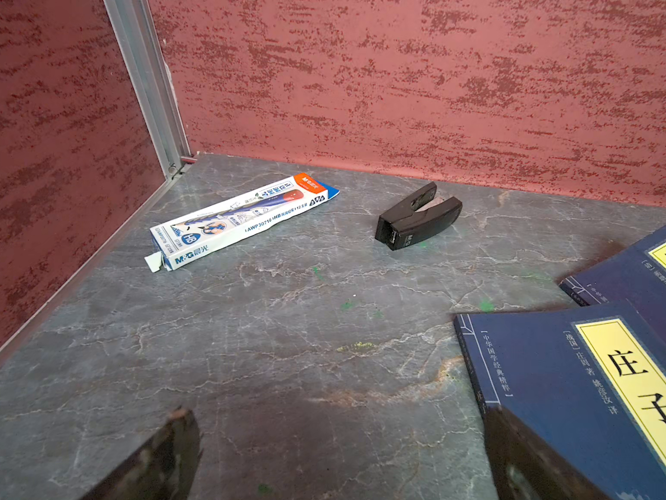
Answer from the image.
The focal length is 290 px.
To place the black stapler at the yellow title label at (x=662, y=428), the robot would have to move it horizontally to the right in the image.
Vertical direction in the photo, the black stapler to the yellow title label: down.
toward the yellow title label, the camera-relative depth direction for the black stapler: closer
